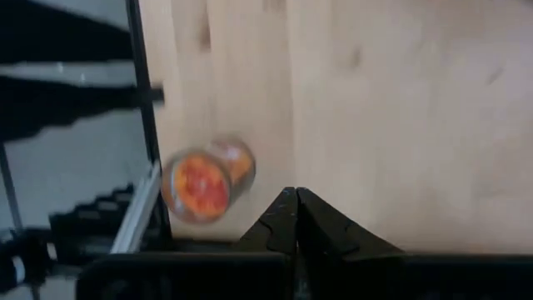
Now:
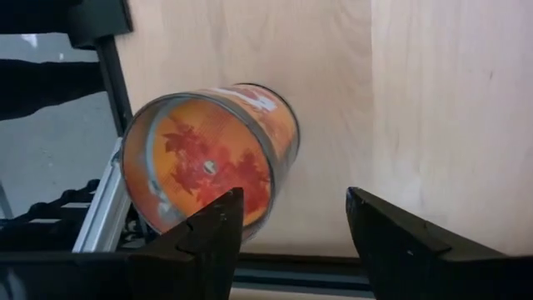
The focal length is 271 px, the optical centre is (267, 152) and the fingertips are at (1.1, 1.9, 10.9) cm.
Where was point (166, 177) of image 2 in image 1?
[180, 189]
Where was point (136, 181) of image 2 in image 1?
[166, 191]
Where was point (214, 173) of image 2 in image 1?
[204, 188]
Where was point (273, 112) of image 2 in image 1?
[235, 158]
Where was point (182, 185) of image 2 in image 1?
[189, 193]
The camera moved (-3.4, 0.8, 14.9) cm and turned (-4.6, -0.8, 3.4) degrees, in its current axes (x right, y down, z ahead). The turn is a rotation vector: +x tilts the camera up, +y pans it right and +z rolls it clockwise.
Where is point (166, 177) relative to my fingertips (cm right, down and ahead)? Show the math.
In image 1: (180, 189)
Lens distortion: small, but there's too little parallax to triangulate reliably
Depth by eye ≈ 14.2 cm
Right of the camera = (x - centre x) × depth / focal length = (166 - 267) × 14.2 / 271 = -5.3 cm
Down from the camera = (y - centre y) × depth / focal length = (177 - 152) × 14.2 / 271 = 1.3 cm
Offset = (right, down, depth) - fingertips = (-5.3, 1.3, 14.2) - (1.1, 1.9, 10.9) = (-6.4, -0.6, 3.3) cm
Would the fingertips close on that exact spot? no
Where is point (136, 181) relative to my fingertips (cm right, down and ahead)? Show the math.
In image 1: (166, 191)
Lens distortion: small
With the camera's turn undone = (166, 191) rotated by (4.6, 0.8, -3.4) degrees = (173, 175)
Shift in x = 173 - 136 = 37 px
Pixels from centre = 173 - 267 = -94 px
Depth = (focal length × move right - pixels from centre × move ahead) / shift = (271 × (-3.4) - (-94) × 14.9) / 37 = (-921.4 - (-1400.6)) / 37 = 479.2 / 37 = 13.0 cm
Right of the camera = (x - centre x) × depth / focal length = (136 - 267) × 13.0 / 271 = -6.3 cm
Down from the camera = (y - centre y) × depth / focal length = (181 - 152) × 13.0 / 271 = 1.4 cm
Offset = (right, down, depth) - fingertips = (-6.3, 1.4, 13.0) - (1.1, 1.9, 10.9) = (-7.4, -0.5, 2.1) cm
Would the fingertips close on that exact spot? no
